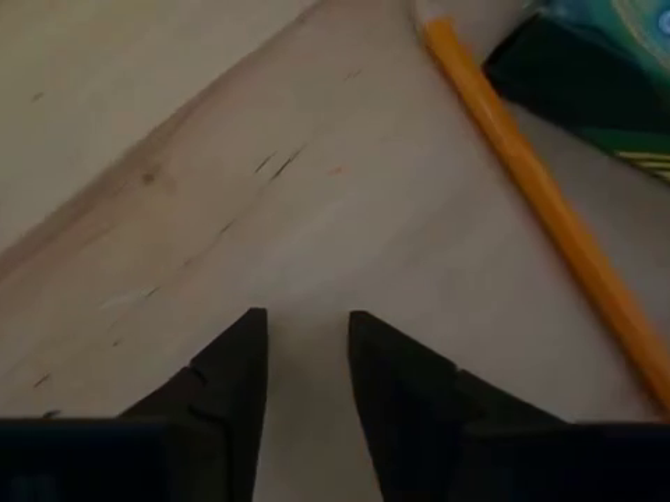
Lateral offset, tool tip to the orange pencil? Right: 8.5 centimeters.
How much distance separates the camera from the orange pencil? 10.7 centimeters.
